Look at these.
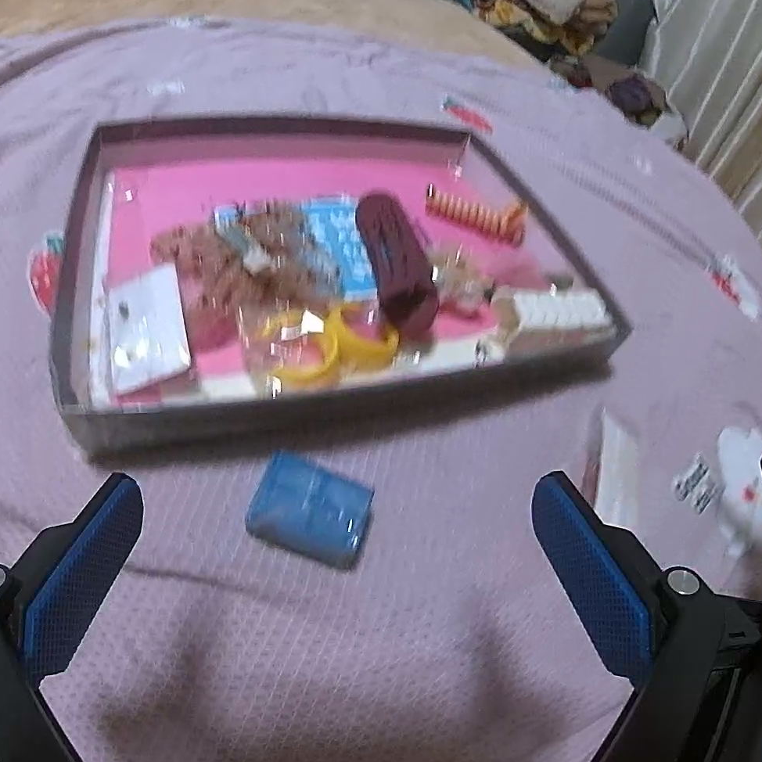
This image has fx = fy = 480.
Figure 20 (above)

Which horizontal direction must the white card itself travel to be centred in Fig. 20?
Right.
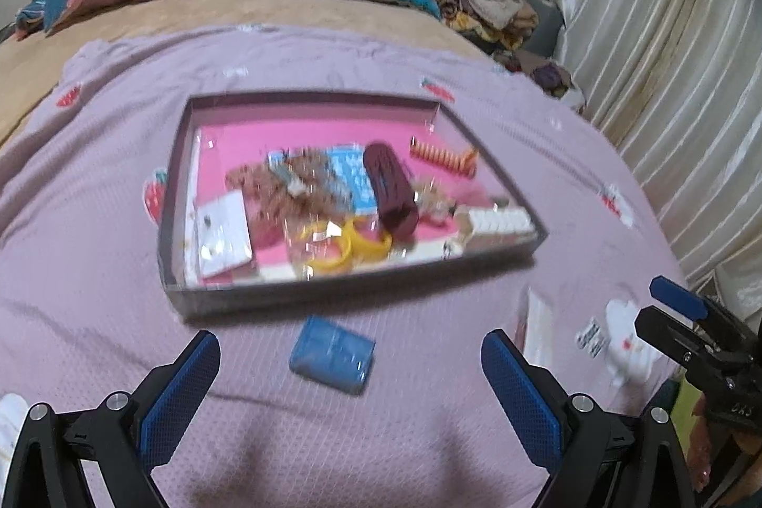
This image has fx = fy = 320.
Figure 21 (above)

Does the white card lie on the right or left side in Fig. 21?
Left.
